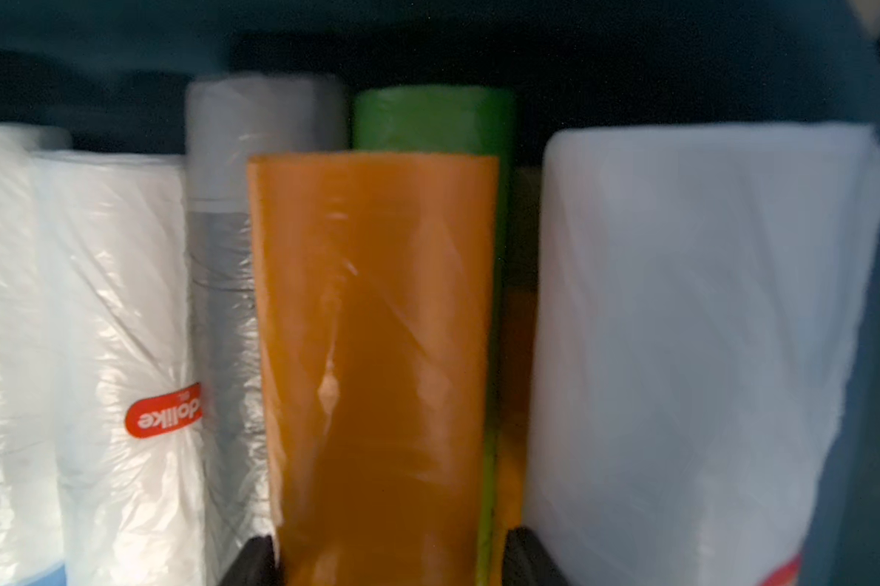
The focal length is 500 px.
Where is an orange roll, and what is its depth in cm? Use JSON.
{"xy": [374, 229], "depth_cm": 7.2}
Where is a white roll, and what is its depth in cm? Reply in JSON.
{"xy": [709, 232], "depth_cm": 6.8}
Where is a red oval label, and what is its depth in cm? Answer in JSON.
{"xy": [162, 414], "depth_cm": 12.9}
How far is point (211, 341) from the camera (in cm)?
12.5
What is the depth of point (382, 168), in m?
0.071
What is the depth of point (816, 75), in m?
0.078
